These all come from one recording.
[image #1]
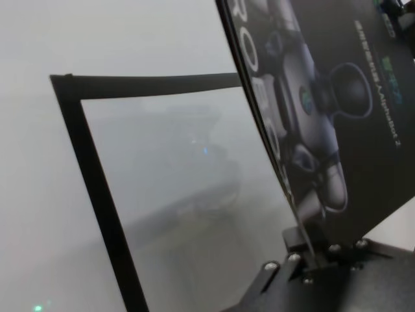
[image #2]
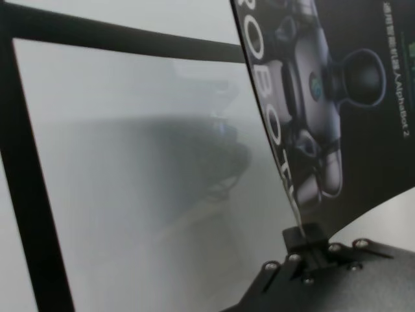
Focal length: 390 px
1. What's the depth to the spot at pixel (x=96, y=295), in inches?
Around 9.6 inches.
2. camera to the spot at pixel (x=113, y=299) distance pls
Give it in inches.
Around 10.0 inches.
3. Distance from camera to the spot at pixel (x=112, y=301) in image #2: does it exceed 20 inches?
No.
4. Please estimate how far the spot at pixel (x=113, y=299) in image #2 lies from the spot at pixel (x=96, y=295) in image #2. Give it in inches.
Around 0.5 inches.
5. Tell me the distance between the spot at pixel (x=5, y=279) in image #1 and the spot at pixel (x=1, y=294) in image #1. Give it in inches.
Around 0.4 inches.
